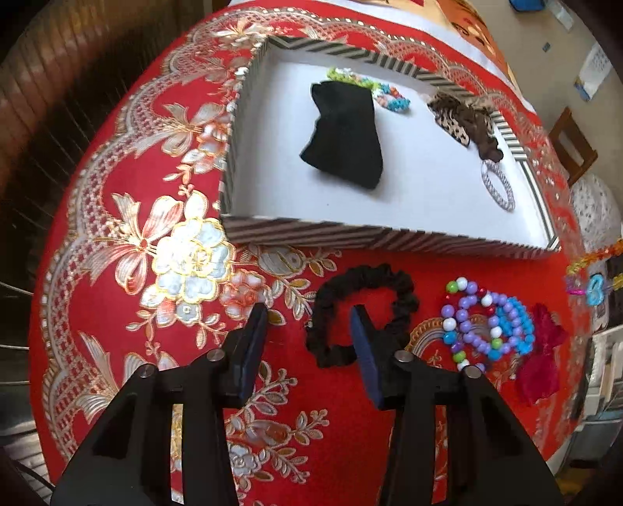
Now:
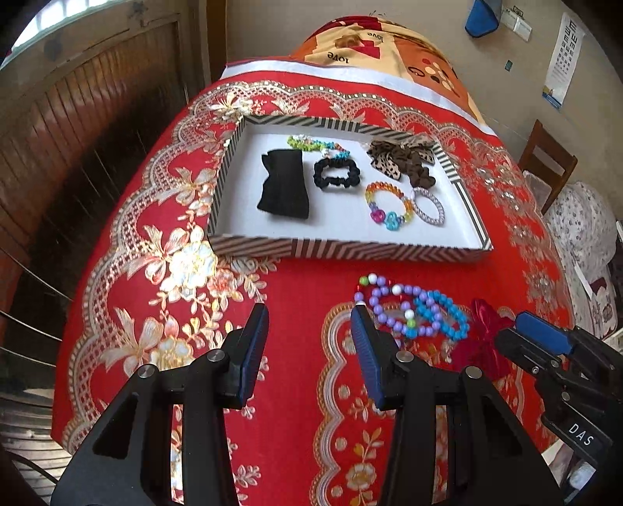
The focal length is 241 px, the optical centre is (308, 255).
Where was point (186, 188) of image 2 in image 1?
[178, 130]
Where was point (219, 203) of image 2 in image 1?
[236, 152]
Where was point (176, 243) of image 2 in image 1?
[161, 221]
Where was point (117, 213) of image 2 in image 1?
[77, 178]
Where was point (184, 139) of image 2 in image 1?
[178, 69]
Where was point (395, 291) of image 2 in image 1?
[486, 301]
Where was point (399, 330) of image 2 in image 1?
[482, 350]
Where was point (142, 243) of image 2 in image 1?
[110, 224]
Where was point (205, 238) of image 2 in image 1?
[210, 213]
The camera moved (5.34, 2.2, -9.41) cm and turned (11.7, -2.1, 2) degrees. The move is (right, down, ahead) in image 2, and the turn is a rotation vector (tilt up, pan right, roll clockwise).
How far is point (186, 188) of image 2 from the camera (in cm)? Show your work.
In image 1: (178, 130)
Lens distortion: too large to triangulate
Depth ~ 27.1 cm
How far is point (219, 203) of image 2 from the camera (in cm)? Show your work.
In image 1: (236, 152)
Lens distortion: too large to triangulate
Depth ~ 23.1 cm
